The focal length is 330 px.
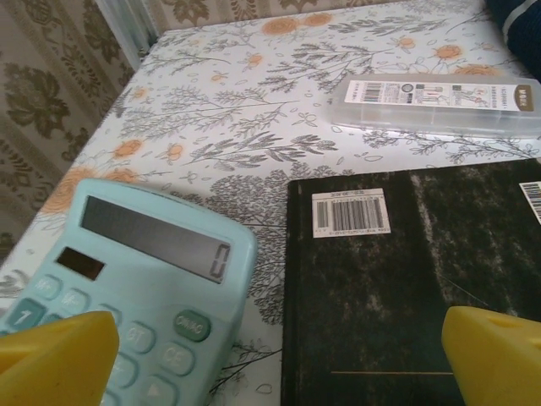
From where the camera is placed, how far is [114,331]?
0.310 feet

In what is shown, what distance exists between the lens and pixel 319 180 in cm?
19.3

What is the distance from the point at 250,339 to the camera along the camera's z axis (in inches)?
6.18

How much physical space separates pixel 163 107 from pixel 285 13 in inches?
8.23

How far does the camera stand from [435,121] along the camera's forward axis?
0.710 ft

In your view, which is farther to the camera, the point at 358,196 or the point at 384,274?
the point at 358,196

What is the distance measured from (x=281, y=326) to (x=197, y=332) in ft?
0.130

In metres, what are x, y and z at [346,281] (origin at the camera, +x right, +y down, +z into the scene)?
(0.034, 0.036, 0.152)

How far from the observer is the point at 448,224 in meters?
0.161

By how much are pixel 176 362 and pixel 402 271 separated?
108 millimetres

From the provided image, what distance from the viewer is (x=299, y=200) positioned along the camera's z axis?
0.186 meters

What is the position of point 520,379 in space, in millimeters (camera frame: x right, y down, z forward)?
(50, 36, 66)

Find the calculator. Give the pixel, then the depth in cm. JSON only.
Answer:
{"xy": [136, 271], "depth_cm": 16.4}

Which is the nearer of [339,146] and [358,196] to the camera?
[358,196]

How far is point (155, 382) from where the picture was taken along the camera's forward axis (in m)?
0.138

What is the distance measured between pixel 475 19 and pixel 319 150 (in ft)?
0.684

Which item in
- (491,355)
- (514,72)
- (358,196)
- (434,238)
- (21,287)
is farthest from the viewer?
(514,72)

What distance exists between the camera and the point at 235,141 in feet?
0.816
